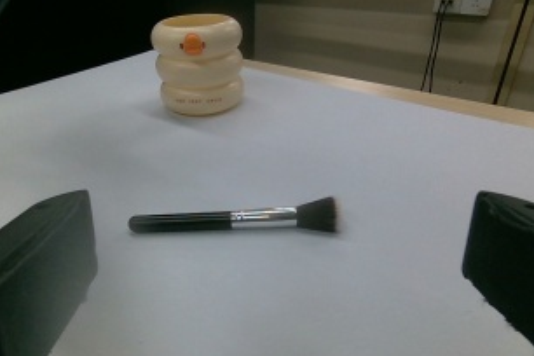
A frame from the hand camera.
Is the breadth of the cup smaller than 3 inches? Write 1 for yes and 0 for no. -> 0
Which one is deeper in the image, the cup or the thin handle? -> cup
